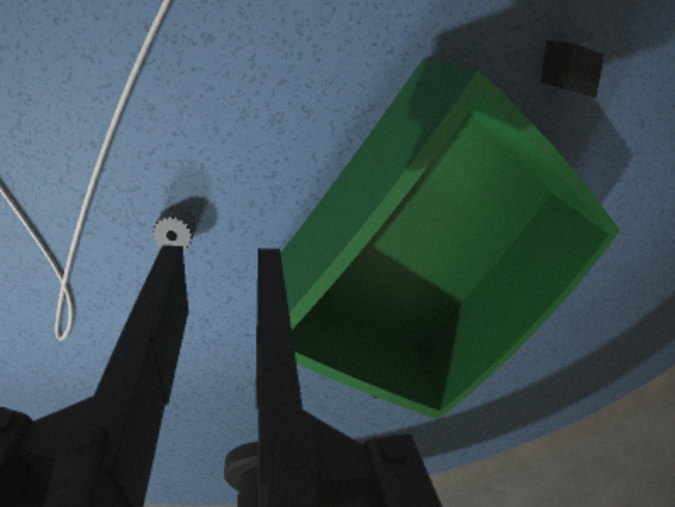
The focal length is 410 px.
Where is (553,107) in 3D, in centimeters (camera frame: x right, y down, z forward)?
(14.4, -8.7, 22.8)

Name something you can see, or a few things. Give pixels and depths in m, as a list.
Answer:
- bin (440, 245): 0.260 m
- cube (572, 68): 0.190 m
- gear (177, 222): 0.211 m

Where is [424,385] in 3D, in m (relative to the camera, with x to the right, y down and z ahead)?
(0.061, 0.090, 0.266)

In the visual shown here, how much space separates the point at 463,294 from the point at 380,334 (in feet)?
0.215

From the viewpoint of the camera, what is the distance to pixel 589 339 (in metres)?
0.352

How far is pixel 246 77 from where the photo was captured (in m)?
0.193

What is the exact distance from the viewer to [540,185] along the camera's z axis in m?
0.251

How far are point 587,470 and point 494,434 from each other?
0.593 ft

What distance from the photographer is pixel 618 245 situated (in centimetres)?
29.7

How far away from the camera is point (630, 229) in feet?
0.959

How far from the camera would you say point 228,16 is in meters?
0.175

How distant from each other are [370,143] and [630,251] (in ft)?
0.895

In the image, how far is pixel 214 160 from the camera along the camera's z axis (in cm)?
21.3

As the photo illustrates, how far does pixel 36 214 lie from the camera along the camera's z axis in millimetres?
211
